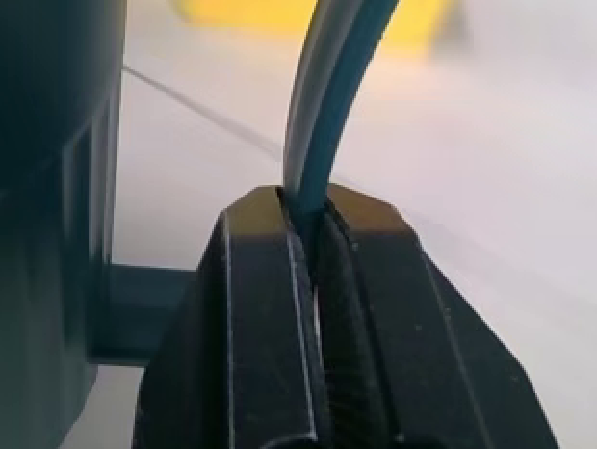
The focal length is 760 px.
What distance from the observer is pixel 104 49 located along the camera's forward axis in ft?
0.248

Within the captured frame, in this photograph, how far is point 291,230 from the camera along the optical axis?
0.081m

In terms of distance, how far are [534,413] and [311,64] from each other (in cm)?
4.3

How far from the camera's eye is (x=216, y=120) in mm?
225

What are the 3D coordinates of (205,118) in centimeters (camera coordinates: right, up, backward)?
(-2.8, 3.2, -22.3)

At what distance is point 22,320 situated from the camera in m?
0.081

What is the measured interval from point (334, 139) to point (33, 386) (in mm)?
46

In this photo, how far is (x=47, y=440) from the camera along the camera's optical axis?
3.89 inches

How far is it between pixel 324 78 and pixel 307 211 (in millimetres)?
15

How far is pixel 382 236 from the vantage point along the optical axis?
78 mm

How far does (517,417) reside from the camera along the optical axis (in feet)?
0.210

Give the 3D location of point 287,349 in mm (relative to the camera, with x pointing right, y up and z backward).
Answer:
(-1, -10, -65)

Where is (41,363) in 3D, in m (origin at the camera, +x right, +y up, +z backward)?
(-0.030, -0.016, -0.088)

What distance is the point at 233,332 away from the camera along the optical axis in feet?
0.215

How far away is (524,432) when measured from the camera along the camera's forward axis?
0.063m
